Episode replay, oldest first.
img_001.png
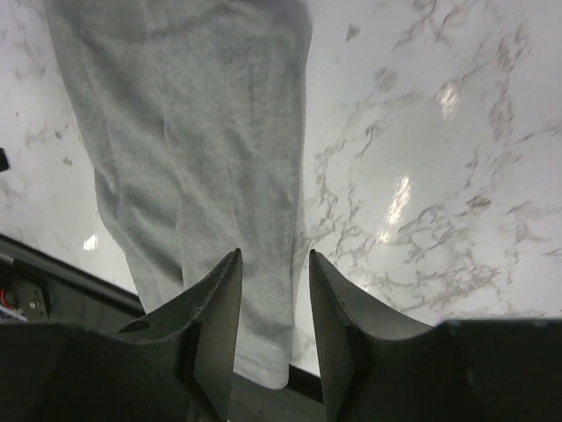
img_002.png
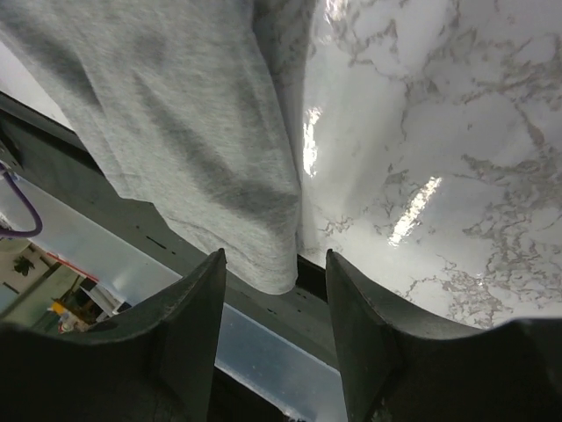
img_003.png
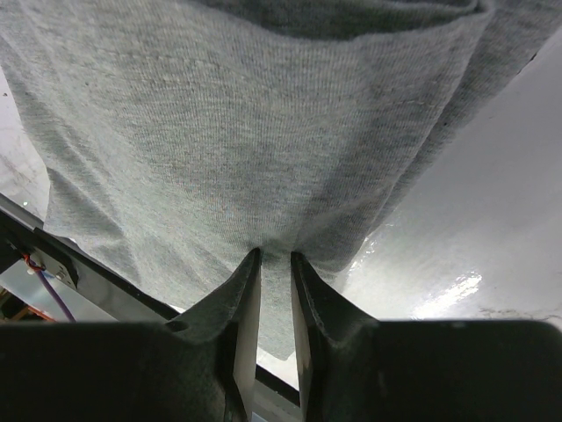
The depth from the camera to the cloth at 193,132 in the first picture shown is 10 in.
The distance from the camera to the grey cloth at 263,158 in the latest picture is 4 in.
